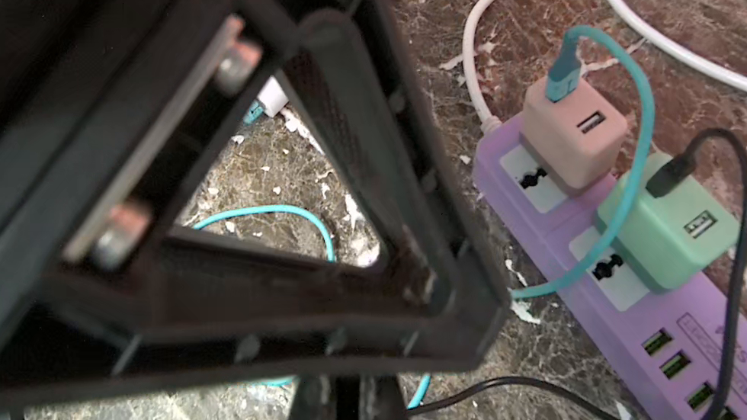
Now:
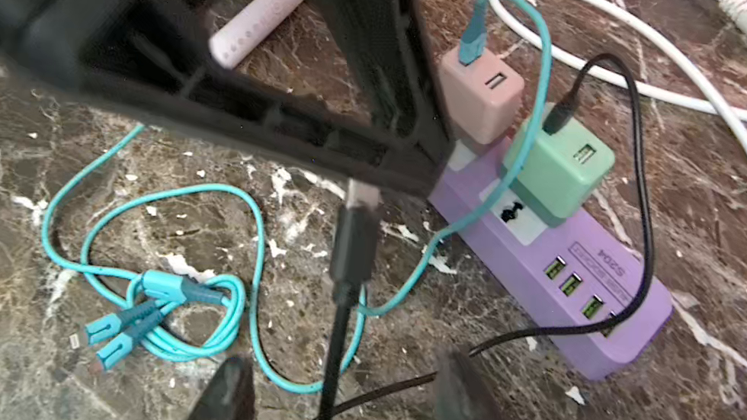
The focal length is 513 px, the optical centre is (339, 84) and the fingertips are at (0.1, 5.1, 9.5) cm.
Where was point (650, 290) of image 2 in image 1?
out of view
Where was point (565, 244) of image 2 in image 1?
[673, 314]
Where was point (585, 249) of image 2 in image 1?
[699, 324]
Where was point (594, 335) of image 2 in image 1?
out of view
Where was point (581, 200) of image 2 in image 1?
[695, 271]
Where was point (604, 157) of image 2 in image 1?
[727, 229]
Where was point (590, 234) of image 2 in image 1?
[706, 305]
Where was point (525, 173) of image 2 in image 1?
[624, 234]
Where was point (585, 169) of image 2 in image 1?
[698, 245]
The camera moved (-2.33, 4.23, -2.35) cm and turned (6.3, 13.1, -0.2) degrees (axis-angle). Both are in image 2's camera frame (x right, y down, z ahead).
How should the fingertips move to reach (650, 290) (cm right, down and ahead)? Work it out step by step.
Match in image 1: out of view, so can't triangulate
Estimated depth ≈ 24.6 cm
Right of the camera ≈ 14.9 cm
Down from the camera ≈ 9.2 cm
Offset = (right, down, depth) - fingertips = (14.9, 9.2, 24.6) - (0.1, 5.1, 9.5) = (14.8, 4.1, 15.1) cm
Would the fingertips close on that exact spot? no
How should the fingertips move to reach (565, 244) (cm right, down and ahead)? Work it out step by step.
Match in image 1: (673, 314)
Lens distortion: small
Corrected for the turn = (673, 314) rotated by (-6.3, -13.1, 0.2) degrees = (537, 356)
Disparity in y = 356 - 244 = 112 px
Pixels from centre = 356 - 84 = 272 px
Depth = (focal length * move down - pixels from centre * move ahead) / disparity = (513 * 4.23 - 272 * (-2.35)) / 112 = (2169.99 - (-639.2)) / 112 = 2809.19 / 112 = 25.1 cm
Right of the camera ≈ 11.1 cm
Down from the camera ≈ 7.3 cm
Offset = (right, down, depth) - fingertips = (11.1, 7.3, 25.1) - (0.1, 5.1, 9.5) = (11.0, 2.2, 15.6) cm
Would the fingertips close on that exact spot? no
